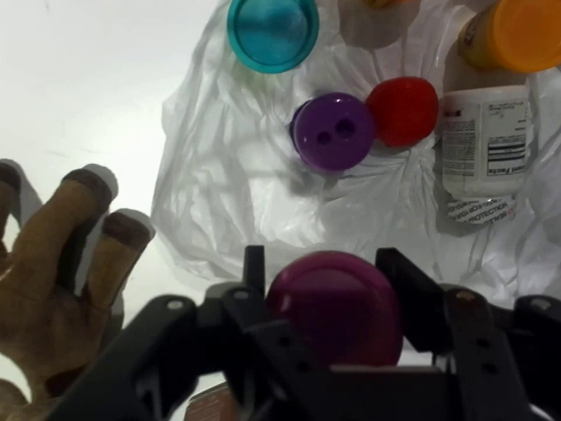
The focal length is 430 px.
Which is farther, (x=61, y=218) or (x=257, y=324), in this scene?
(x=61, y=218)

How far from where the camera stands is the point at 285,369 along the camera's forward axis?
0.087 metres

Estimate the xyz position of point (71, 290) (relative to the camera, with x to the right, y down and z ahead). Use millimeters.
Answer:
(-147, 57, 290)

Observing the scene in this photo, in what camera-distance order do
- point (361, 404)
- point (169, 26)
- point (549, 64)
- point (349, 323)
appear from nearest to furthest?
1. point (361, 404)
2. point (349, 323)
3. point (549, 64)
4. point (169, 26)

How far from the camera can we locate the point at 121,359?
93 mm

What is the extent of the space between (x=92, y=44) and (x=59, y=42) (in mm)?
23

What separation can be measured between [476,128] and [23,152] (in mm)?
301

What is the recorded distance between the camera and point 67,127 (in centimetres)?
29.2

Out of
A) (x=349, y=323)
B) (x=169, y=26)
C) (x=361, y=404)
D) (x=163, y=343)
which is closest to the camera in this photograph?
(x=361, y=404)

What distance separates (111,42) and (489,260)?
304mm

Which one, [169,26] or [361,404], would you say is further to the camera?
[169,26]

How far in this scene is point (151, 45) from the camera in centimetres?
28.5

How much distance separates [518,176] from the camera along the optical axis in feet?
0.898

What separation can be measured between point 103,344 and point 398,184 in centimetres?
25.1

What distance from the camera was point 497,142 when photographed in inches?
10.44

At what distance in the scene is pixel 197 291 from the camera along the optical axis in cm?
32.4

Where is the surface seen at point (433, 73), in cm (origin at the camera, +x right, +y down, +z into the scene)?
(10.1, -9.1, 29.5)

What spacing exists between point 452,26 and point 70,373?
1.111ft

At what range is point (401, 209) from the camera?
312mm

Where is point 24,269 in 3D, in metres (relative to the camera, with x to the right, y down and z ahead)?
(-0.147, 0.034, 0.234)

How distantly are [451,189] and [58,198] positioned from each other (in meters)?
0.255

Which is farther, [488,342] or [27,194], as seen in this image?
[27,194]

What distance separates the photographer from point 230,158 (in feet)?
0.914
